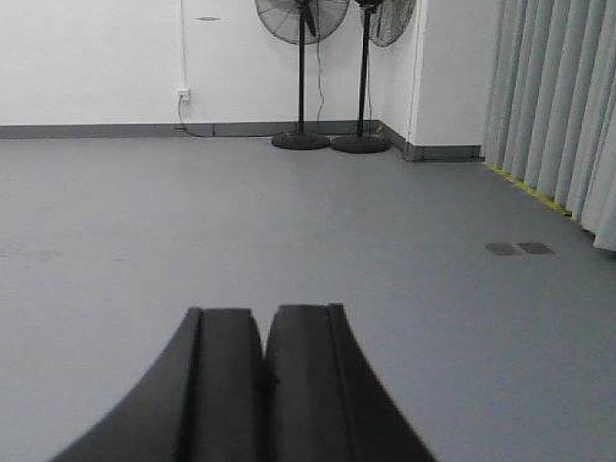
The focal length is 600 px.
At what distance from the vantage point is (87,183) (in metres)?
3.19

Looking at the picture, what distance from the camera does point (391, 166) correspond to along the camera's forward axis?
11.803ft

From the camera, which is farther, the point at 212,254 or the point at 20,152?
the point at 20,152

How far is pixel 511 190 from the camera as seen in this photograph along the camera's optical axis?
126.13 inches

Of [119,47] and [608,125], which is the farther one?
[119,47]

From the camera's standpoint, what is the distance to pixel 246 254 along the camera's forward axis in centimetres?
238.1

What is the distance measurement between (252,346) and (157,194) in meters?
3.02

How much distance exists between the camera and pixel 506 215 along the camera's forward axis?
2870 mm

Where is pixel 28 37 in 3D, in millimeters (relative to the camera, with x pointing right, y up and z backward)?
(-1860, 1292, -3865)

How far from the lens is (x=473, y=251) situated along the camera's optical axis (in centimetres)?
248.2

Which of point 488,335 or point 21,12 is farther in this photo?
point 21,12

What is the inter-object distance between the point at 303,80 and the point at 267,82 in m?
0.29

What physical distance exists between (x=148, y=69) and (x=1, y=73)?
991 mm

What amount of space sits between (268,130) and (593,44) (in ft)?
7.31

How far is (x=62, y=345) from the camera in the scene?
1.76 metres

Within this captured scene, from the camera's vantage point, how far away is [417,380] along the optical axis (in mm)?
1673

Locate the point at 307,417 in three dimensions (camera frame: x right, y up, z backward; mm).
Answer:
(0, -28, -92)
